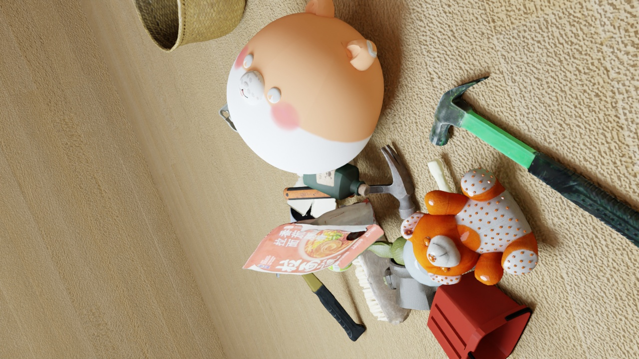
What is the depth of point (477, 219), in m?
0.631
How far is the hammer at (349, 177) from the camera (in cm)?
92.9
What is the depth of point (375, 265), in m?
0.942
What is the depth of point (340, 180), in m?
0.833
